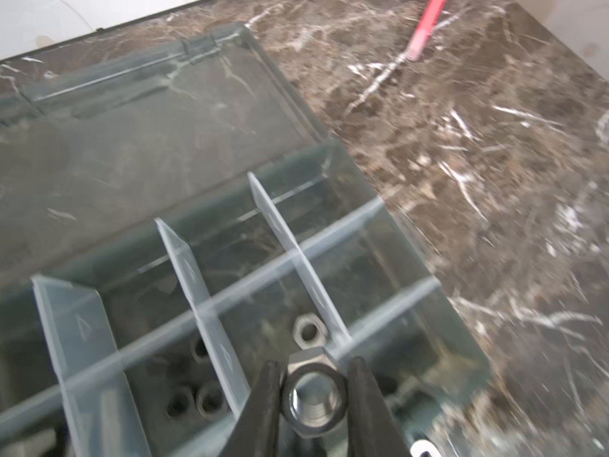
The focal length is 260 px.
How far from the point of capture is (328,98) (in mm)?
290

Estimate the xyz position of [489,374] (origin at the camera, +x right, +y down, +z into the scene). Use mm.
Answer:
(120, 88, 162)

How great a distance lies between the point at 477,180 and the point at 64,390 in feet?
1.176

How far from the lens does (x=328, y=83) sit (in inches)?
11.73

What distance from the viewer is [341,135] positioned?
10.84 inches

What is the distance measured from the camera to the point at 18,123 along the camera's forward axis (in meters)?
0.258

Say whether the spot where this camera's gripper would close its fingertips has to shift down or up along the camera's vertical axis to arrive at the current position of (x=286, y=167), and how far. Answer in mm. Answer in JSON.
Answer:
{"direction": "up", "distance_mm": 96}

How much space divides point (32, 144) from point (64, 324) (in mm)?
194

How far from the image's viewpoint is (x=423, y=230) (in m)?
0.244

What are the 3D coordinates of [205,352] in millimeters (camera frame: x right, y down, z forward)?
(-73, 86, 193)

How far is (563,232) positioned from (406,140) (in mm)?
181

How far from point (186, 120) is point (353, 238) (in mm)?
205

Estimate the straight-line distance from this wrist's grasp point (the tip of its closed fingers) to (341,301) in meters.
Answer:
0.126

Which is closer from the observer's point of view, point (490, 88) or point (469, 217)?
point (469, 217)

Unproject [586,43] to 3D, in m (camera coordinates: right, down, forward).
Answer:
(0.432, -0.264, 0.375)

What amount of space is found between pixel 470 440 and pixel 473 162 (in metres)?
0.241

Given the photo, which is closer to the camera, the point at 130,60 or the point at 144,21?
the point at 130,60

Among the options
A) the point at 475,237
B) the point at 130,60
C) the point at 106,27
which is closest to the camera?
the point at 475,237

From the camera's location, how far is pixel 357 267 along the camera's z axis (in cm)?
22.7

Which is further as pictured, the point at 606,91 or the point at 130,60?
the point at 606,91

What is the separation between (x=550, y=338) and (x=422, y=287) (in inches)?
6.11

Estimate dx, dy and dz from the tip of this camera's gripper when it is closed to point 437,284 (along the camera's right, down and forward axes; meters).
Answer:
(0.087, -0.015, 0.076)

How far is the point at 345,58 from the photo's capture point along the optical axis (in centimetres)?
31.3

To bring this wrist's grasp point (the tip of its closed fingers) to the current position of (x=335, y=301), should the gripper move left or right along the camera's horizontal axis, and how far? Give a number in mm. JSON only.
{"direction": "right", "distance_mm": 24}

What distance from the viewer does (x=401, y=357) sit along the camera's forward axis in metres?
0.205

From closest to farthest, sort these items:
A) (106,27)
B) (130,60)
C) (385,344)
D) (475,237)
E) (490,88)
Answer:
(385,344) < (475,237) < (130,60) < (490,88) < (106,27)

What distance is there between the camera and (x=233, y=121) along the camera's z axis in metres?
0.273
